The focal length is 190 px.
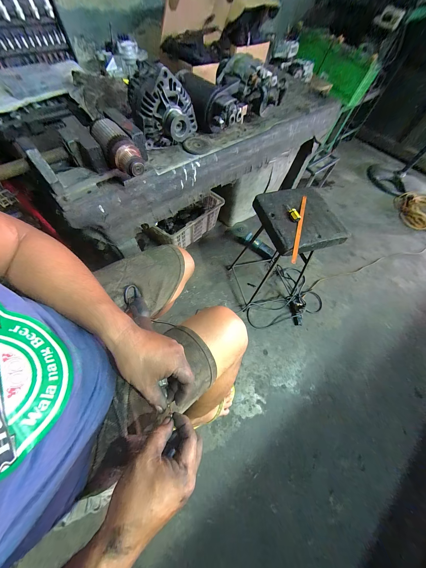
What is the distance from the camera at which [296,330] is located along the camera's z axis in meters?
0.934

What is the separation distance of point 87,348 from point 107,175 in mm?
416

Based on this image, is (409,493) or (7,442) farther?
(409,493)

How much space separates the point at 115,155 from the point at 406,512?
58.11 inches

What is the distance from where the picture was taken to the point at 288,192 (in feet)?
2.255

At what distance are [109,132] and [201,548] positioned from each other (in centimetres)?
119.9

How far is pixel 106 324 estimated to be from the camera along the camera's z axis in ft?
0.936

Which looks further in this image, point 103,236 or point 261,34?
point 261,34

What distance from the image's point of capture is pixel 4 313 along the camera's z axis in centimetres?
23.8

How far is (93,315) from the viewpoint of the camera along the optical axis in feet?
0.949

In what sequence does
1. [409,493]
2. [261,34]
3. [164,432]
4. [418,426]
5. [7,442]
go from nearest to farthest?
[7,442] → [164,432] → [409,493] → [418,426] → [261,34]

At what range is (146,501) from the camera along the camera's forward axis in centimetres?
20.9

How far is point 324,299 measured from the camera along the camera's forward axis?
3.371 ft

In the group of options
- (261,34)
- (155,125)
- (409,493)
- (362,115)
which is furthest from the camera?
(362,115)

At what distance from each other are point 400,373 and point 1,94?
180.0 cm

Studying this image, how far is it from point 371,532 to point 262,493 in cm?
39.7

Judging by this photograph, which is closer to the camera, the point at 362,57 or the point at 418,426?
the point at 418,426

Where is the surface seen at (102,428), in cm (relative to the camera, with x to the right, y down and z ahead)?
(-17.9, 23.5, 31.0)

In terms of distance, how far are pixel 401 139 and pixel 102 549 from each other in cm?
273.7

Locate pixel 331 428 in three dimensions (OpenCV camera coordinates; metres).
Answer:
(0.473, 0.575, 0.761)

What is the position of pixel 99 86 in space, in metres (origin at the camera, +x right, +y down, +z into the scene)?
(-0.347, -0.601, 0.583)

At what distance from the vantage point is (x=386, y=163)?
1639 millimetres

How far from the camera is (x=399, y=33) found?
3.437 ft
